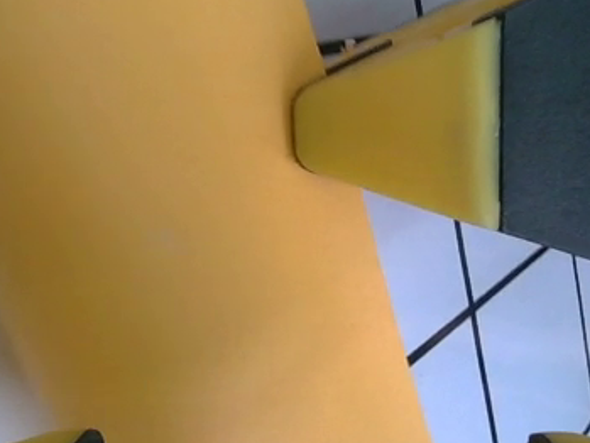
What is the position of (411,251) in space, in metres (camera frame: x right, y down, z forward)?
(0.038, 0.010, 0.216)

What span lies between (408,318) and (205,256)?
4.33 inches

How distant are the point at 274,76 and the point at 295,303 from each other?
44mm

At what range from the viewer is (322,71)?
135 mm

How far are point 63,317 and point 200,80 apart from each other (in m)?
0.047

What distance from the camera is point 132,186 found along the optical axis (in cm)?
11.2

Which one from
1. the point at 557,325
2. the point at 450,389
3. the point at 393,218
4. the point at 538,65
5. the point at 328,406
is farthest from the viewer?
the point at 557,325

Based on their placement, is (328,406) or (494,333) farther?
(494,333)

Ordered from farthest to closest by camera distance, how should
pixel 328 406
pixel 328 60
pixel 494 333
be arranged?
1. pixel 494 333
2. pixel 328 60
3. pixel 328 406

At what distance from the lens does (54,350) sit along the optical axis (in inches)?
4.55

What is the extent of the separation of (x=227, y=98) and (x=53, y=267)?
42 millimetres

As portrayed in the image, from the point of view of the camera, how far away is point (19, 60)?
10.2 centimetres

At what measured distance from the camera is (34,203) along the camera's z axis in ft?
0.354

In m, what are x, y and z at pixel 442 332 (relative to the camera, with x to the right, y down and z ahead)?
(0.050, 0.038, 0.229)

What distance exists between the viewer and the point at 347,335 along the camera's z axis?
0.466 feet

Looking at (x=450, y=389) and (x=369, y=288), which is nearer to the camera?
(x=369, y=288)

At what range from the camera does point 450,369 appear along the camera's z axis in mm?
232

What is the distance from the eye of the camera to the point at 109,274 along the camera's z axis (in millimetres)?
113

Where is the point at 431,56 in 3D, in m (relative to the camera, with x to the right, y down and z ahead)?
(0.023, -0.027, 0.110)

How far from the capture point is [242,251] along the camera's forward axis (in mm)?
124

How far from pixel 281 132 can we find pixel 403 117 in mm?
25

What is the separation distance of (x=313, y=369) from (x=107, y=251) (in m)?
0.050

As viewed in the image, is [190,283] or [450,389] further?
[450,389]
